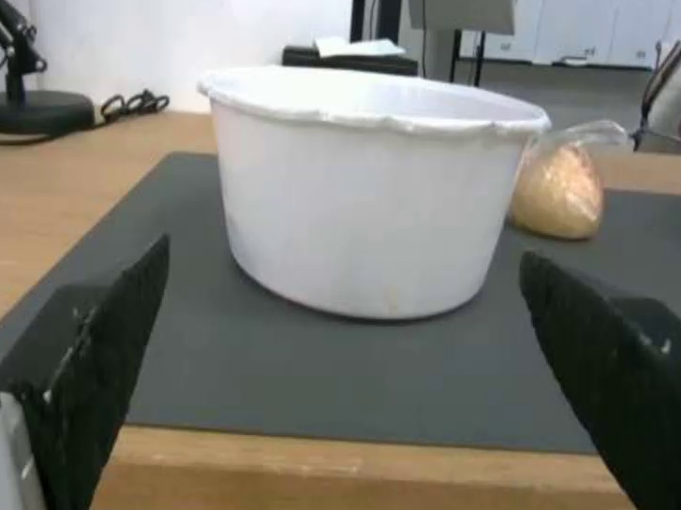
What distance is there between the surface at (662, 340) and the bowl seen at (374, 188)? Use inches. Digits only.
6.4
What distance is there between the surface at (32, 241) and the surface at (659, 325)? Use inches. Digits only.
15.0
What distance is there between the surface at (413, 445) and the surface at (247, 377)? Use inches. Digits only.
3.4
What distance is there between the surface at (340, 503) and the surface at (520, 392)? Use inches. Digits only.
4.3
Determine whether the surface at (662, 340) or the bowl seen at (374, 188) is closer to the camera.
surface at (662, 340)
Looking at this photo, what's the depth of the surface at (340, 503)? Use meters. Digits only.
0.210
